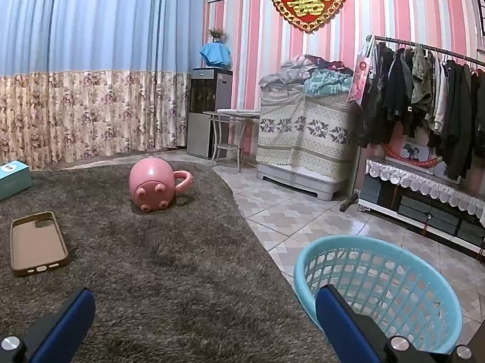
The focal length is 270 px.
**Where would the blue bin seen at (389, 284) land, bottom or top, once the image is given a quarter-turn clockwise?
Options: top | bottom**
bottom

**Pushing it toward the image centre, which direction does the pink mug go: left or right?
Options: right | left**
right

